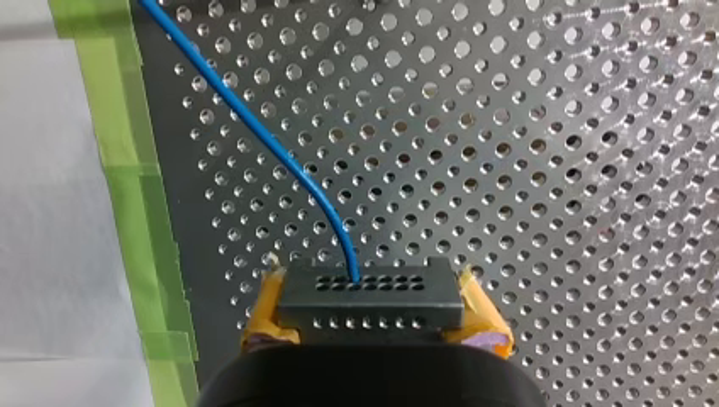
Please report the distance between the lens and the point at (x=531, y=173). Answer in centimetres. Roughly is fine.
31 cm
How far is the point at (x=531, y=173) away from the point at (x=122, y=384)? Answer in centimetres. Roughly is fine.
35 cm
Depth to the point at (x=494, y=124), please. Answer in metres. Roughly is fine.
0.30 m
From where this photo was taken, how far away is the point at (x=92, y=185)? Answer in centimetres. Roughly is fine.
35 cm
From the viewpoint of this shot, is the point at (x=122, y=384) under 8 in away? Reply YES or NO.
NO
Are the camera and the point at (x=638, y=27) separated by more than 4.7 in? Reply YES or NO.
YES
